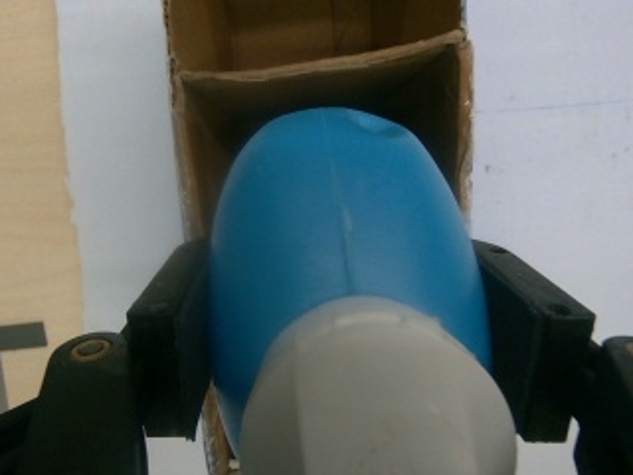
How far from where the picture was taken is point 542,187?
0.306 meters

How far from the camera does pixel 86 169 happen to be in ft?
1.081

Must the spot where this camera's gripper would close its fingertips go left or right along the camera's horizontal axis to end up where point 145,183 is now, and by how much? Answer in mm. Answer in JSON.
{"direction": "left", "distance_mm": 139}

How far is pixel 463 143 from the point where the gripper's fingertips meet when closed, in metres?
0.076

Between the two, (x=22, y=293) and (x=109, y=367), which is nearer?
(x=109, y=367)

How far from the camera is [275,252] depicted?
8.0 centimetres

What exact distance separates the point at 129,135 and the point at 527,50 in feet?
0.966

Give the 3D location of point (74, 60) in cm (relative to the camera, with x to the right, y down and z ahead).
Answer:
(-18.8, -13.7, 32.1)

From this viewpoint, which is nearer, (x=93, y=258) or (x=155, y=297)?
(x=155, y=297)

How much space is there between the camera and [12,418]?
0.065m

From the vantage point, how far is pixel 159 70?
0.324 metres

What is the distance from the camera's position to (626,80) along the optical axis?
30.1 cm

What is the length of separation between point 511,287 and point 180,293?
6.2 centimetres

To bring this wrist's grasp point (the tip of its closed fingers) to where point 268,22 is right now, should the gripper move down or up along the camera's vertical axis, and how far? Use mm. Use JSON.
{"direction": "up", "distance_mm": 156}

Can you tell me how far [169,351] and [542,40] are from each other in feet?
1.068

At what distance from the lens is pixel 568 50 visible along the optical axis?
0.298 m

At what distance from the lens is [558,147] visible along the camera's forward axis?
30.4cm

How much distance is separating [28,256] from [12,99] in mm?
125

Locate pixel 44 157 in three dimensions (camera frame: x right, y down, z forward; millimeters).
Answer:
(-216, -64, 329)

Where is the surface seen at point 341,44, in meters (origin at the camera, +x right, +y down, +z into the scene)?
(0.017, -0.134, 0.298)

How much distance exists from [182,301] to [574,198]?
1.021ft

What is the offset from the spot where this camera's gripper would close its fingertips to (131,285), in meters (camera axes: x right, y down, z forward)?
(-0.152, 0.031, 0.223)

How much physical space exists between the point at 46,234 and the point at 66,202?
0.032m

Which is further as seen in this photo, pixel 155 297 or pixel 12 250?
pixel 12 250

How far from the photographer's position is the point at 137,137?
1.076ft
